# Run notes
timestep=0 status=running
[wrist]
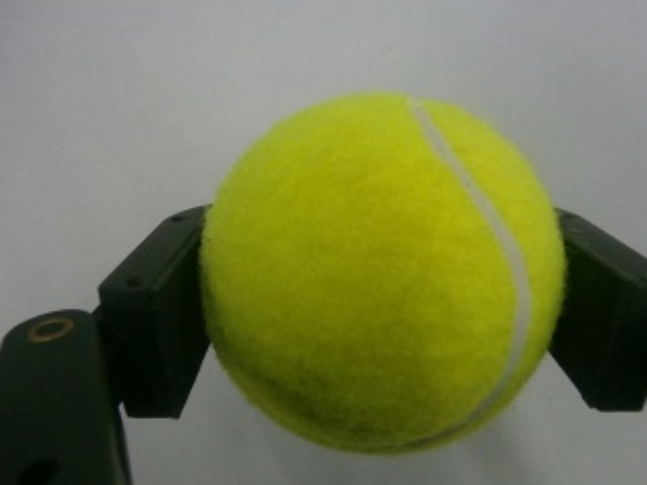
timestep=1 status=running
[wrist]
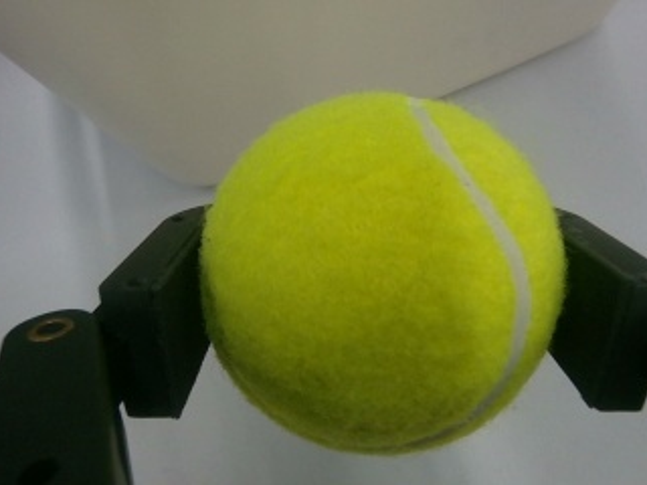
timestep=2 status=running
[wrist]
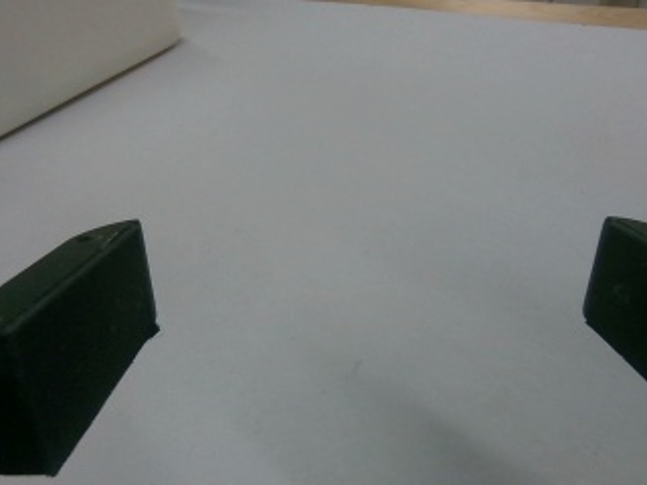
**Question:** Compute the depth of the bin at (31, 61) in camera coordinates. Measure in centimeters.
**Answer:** 34.7 centimetres

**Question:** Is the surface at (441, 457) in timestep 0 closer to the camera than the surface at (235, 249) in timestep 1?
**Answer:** no

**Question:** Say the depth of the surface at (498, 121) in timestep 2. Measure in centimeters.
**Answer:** 25.7 centimetres

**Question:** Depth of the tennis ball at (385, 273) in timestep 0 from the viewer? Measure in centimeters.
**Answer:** 6.1 centimetres

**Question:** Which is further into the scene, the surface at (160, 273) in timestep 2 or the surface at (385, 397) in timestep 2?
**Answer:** the surface at (160, 273) in timestep 2

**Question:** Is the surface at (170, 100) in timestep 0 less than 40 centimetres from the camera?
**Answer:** yes

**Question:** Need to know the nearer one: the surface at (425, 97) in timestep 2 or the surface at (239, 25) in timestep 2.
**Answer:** the surface at (425, 97) in timestep 2

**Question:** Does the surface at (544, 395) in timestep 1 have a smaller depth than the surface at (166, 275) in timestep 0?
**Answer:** no

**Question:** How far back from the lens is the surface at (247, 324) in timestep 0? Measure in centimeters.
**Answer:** 6.9 centimetres

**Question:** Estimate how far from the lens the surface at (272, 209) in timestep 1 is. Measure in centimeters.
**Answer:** 6.8 centimetres

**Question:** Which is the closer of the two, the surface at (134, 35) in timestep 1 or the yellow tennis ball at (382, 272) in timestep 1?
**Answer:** the yellow tennis ball at (382, 272) in timestep 1

